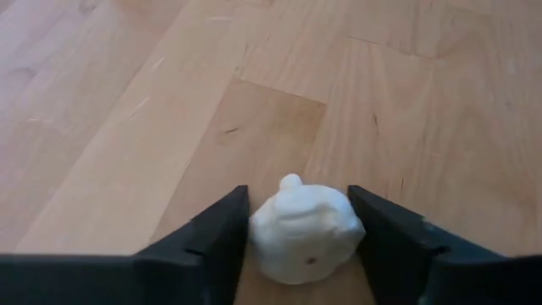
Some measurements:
Operator: Please estimate the fingertips' distance from the whitish garlic bulb seen at (306, 230). Answer in a sentence.
Robot: It's 33mm.
